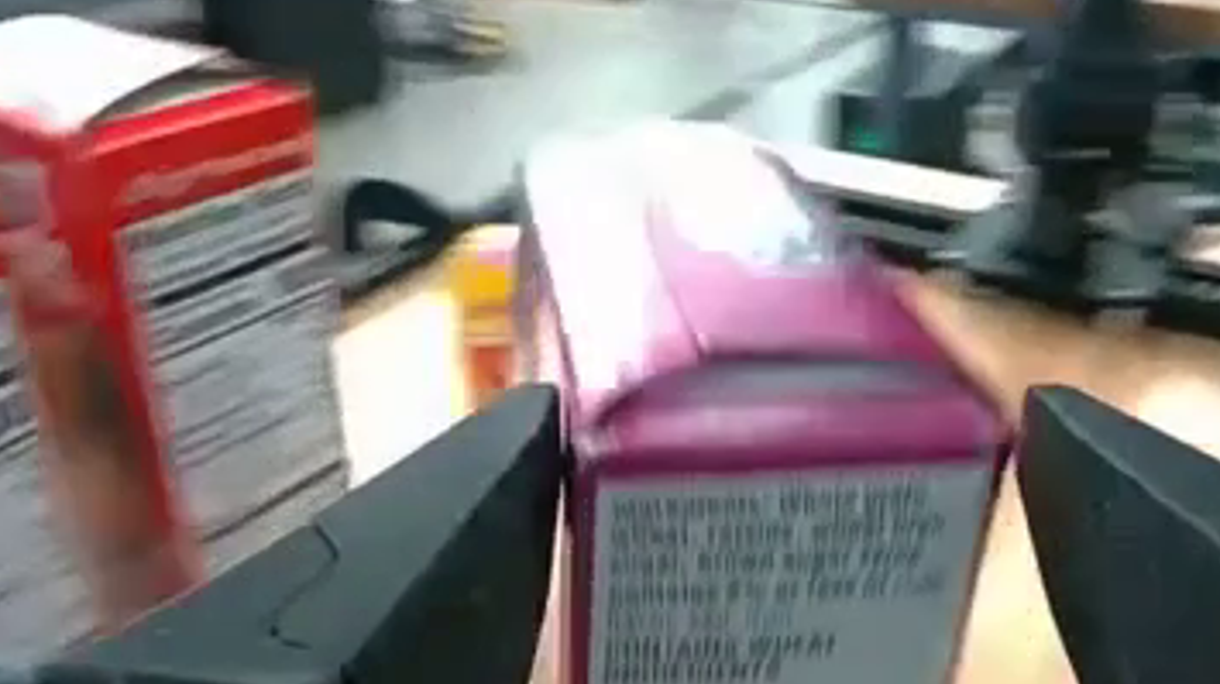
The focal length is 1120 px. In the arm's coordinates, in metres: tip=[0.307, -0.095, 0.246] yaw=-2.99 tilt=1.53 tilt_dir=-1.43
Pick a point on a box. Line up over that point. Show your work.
Box: at (750, 520)
Spot straight below the gripper: (808, 441)
Gap right in the image ≈ -0.007 m
Gap up in the image ≈ -0.016 m
Image right, in the arm's axes = (cos(yaw), sin(yaw)) = (cos(-2.99), sin(-2.99)) = (-0.989, -0.151)
Image up, in the arm's axes = (-sin(yaw), cos(yaw)) = (0.151, -0.989)
Move = gap right × image right + gap up × image up = -0.007 × (-0.989, -0.151) + (-0.016) × (0.151, -0.989) = (0.005, 0.017) m
Goal = tip + move = (0.307, -0.095) + (0.005, 0.017) = (0.312, -0.078) m
Length of the move = √(0.005² + 0.017²) = 0.018 m
Already lined up (within 0.02 m)? 0.018 < 0.02, so yes
